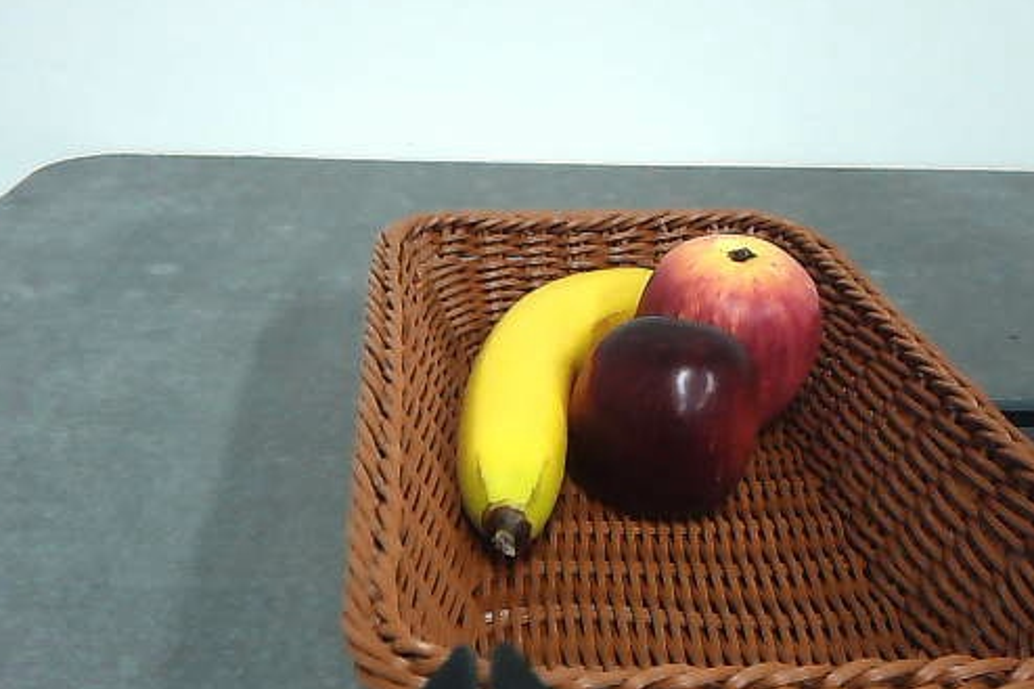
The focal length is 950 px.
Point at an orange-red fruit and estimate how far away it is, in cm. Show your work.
Pixel: (742, 298)
Opposite edges: (677, 248), (809, 369)
Apparent size = sqrt((809 - 677)**2 + (369 - 248)**2) = 179 px
Actual size ~ 6.7 cm
Depth = focal length * actual size / apparent size = 950 * 6.7 / 179 = 35.6 cm
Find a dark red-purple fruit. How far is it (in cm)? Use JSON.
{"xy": [668, 415], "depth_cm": 30.1}
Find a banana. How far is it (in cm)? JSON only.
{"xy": [522, 405], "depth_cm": 31.8}
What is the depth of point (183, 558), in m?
0.32
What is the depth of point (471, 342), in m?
0.43
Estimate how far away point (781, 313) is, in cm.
34.0
